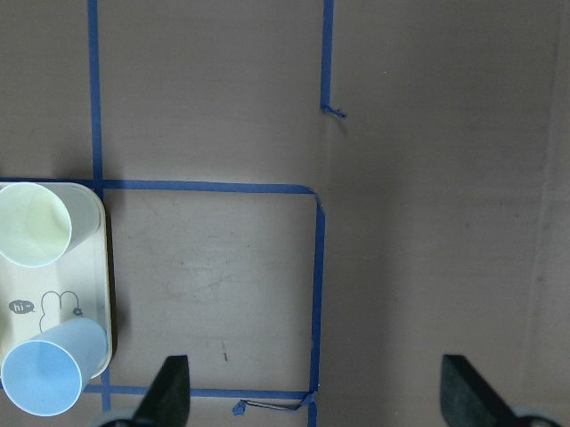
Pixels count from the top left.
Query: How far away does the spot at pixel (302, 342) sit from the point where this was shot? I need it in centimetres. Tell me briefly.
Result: About 46.8 centimetres from the camera.
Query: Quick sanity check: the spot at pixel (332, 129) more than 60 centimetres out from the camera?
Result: No
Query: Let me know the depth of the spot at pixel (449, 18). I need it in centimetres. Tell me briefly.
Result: About 41.8 centimetres from the camera.
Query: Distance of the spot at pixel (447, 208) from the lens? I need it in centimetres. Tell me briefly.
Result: It's about 44.5 centimetres away.
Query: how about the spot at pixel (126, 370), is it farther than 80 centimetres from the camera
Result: No
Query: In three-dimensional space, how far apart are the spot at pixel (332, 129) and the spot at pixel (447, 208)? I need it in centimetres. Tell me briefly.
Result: 15.1 centimetres
